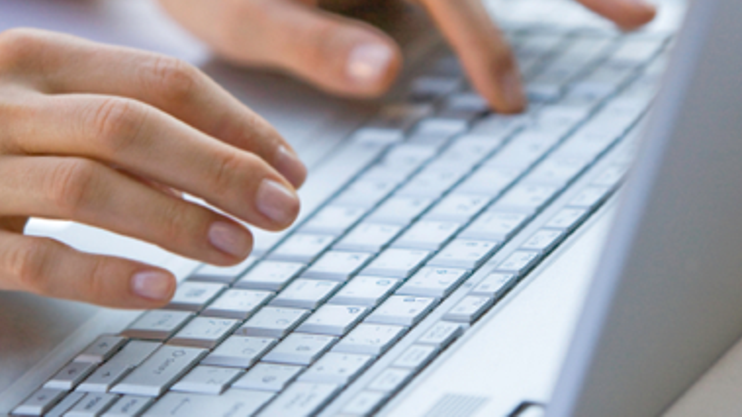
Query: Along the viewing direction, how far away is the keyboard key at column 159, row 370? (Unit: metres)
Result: Roughly 0.380 metres.
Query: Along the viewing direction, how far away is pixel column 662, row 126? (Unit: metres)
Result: Roughly 0.311 metres.
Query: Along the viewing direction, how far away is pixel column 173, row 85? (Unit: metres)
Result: Roughly 0.429 metres.
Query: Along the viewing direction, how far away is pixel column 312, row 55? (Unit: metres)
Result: Roughly 0.534 metres.
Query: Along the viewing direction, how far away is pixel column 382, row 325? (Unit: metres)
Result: Roughly 0.381 metres.
